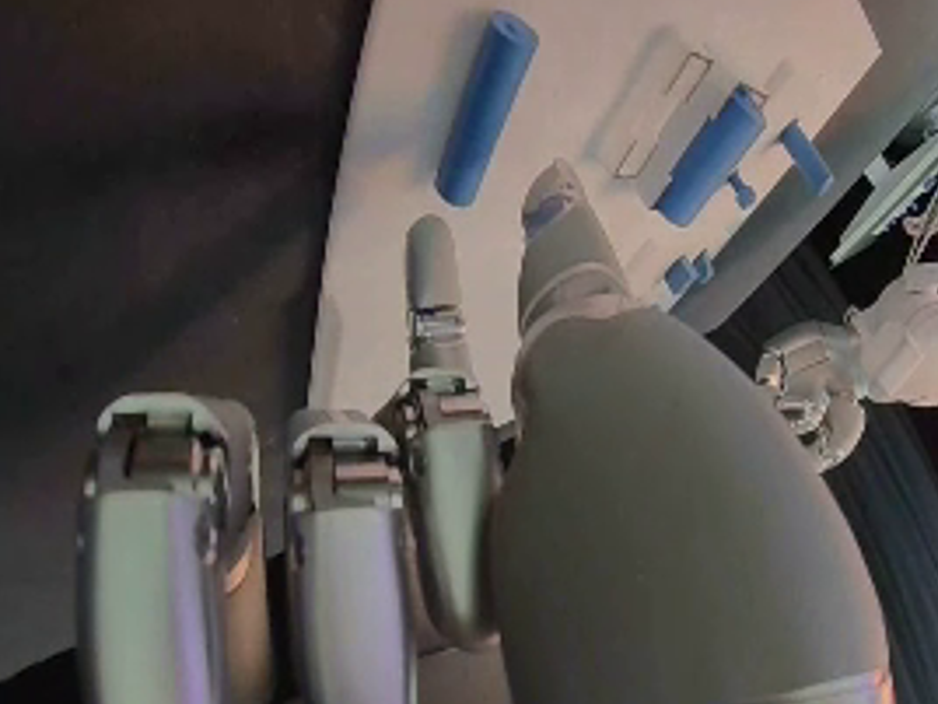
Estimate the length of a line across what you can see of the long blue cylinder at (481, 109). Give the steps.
True size: about 4.8 cm
Edges: (447, 198), (518, 19)
Size in pixels = sqrt((518 - 447)^2 + (198 - 19)^2) = 193 px
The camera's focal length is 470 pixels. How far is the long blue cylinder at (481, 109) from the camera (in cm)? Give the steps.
Distance from the camera = focal length * true size / size in pixels = 470 * 4.8 / 193 = 11.7 cm
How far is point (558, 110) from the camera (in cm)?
16.1
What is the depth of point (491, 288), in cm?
23.1
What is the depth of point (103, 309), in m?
0.107
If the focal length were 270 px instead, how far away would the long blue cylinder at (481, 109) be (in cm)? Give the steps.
Distance from the camera = focal length * true size / size in pixels = 270 * 4.8 / 193 = 6.7 cm
